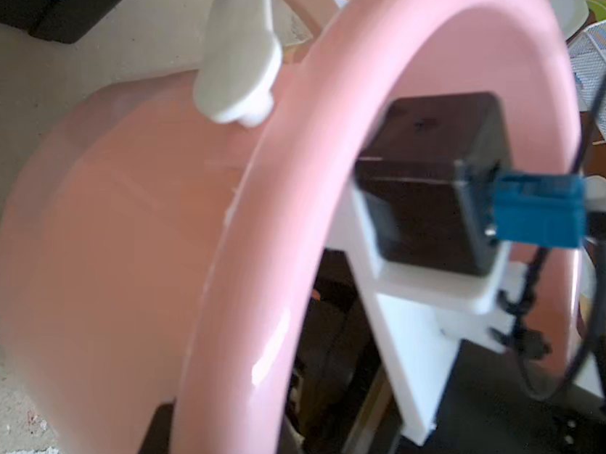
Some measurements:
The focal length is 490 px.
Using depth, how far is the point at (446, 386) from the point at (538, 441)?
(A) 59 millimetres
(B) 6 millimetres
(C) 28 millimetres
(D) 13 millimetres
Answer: C
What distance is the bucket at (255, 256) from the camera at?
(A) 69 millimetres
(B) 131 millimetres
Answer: A
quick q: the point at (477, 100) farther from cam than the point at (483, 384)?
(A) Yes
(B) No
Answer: B
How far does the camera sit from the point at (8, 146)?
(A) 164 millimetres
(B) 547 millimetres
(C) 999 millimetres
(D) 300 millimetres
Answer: D
